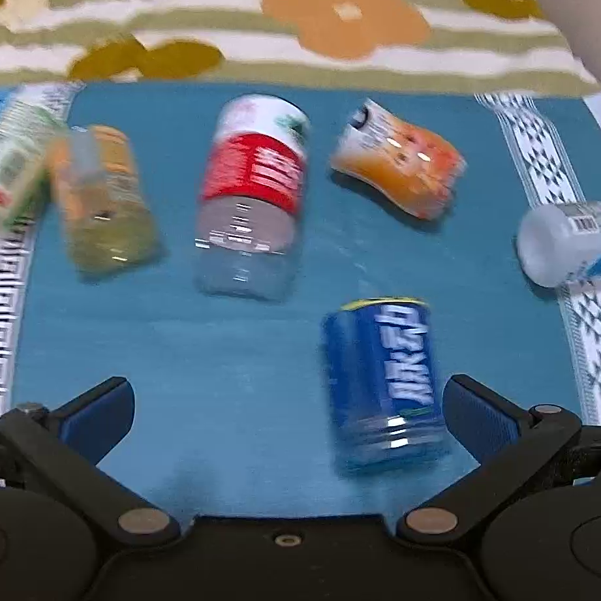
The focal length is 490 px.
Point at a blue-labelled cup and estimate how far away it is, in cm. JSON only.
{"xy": [382, 385], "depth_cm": 22.9}
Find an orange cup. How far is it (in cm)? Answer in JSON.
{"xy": [397, 158], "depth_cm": 31.1}
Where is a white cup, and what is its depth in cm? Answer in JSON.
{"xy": [571, 243], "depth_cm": 28.9}
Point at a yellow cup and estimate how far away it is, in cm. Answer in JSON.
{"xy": [102, 203], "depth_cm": 26.3}
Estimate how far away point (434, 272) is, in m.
0.335
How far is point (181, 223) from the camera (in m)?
0.329
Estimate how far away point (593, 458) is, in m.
0.082
